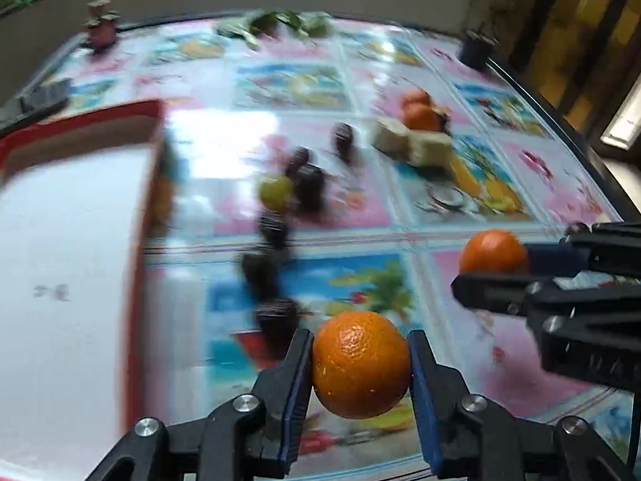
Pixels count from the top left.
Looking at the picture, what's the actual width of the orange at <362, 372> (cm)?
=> Roughly 3.1 centimetres.
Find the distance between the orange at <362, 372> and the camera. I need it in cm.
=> Roughly 9.8 centimetres.
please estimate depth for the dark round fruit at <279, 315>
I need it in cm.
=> Roughly 16.7 centimetres.
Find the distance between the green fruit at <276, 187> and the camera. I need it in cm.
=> Roughly 21.6 centimetres.
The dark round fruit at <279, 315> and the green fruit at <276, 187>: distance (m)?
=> Roughly 0.090 metres.
